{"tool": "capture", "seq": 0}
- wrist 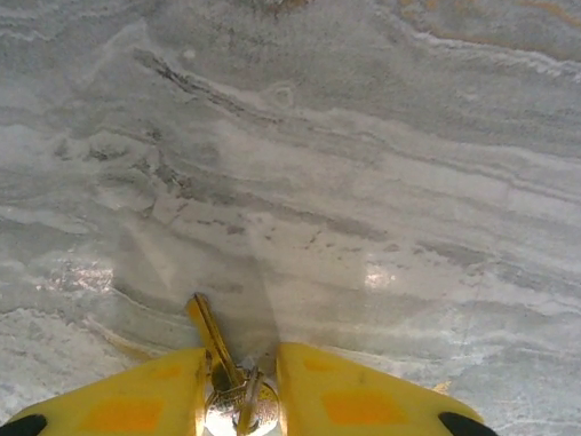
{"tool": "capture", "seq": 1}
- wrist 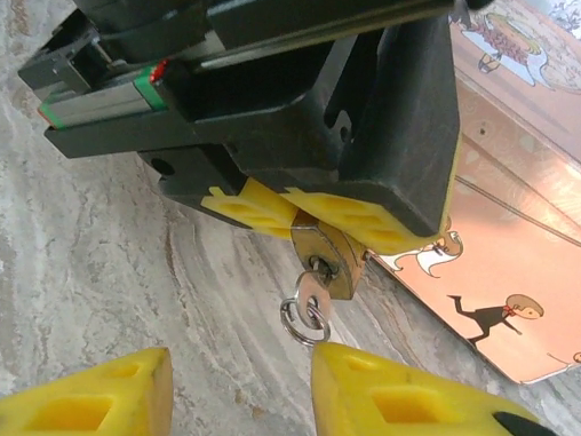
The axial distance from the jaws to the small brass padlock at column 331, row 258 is twenty-seven millimetres.
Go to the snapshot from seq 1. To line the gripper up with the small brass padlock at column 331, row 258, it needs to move twenty-two millimetres to the right.
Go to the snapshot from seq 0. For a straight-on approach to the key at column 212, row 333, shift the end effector six millimetres to the left and nine millimetres up.
